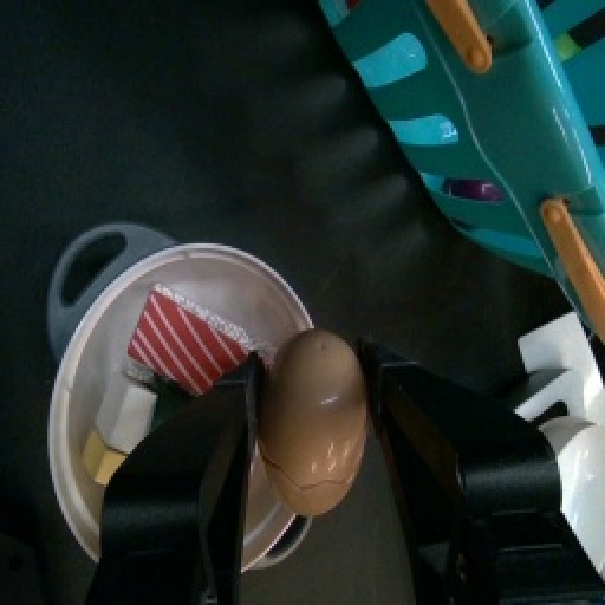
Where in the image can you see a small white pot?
[225, 272]

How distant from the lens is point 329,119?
9.16 inches

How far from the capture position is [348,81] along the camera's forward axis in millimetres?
236

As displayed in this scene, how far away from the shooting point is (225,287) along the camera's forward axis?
18.5cm

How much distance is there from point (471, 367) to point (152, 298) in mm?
244

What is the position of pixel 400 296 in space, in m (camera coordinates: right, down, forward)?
(0.070, -0.005, 0.267)

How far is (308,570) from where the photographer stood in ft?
0.865

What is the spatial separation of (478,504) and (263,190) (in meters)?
0.180

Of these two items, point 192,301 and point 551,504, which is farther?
point 192,301

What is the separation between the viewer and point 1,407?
0.577ft

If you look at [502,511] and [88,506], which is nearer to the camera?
[502,511]

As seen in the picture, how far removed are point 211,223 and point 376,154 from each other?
0.116 metres

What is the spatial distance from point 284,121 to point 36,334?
0.158m

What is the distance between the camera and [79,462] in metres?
0.164

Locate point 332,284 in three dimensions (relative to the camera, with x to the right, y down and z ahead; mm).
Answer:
(19, -10, 247)

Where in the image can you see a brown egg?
[308, 414]

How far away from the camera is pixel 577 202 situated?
0.135 m

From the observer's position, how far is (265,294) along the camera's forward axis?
185mm
